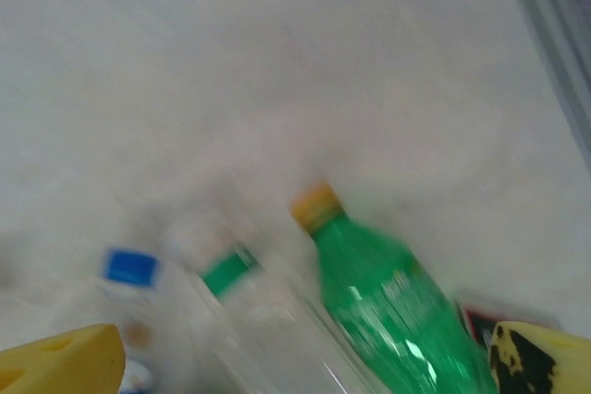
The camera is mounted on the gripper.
Prompt: Suppose the frame gets spun around a half turn. Would the yellow cap @ (x=318, y=204) then be to the right or left of the blue cap @ (x=132, y=269)?
Response: left

Prompt: When the yellow cap @ (x=318, y=204) is spotted before the blue cap @ (x=132, y=269) during a straight side-to-side glance across the photo, toward which side, left or right, is the glance moving?
Response: left

Prompt: Compared with the blue cap @ (x=132, y=269), does the yellow cap @ (x=318, y=204) have more room between it and the photo's bottom edge?
Response: yes

